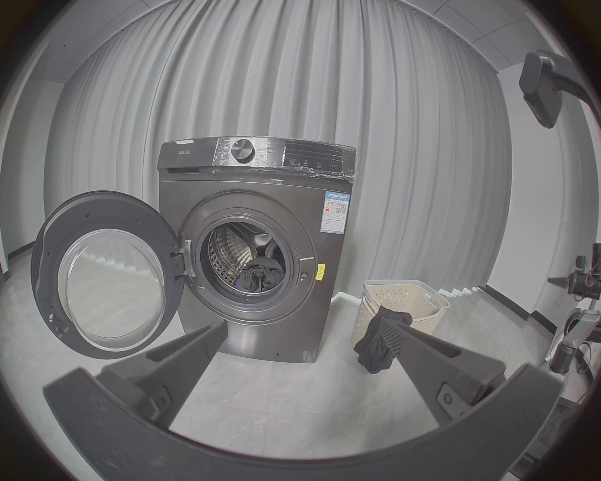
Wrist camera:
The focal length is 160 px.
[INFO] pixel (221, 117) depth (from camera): 77cm
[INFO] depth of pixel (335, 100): 80cm
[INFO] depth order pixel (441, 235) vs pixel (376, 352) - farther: Pixel (441, 235)
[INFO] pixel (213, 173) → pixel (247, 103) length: 74cm
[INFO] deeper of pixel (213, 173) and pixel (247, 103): Pixel (247, 103)
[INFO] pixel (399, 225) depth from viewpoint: 100cm
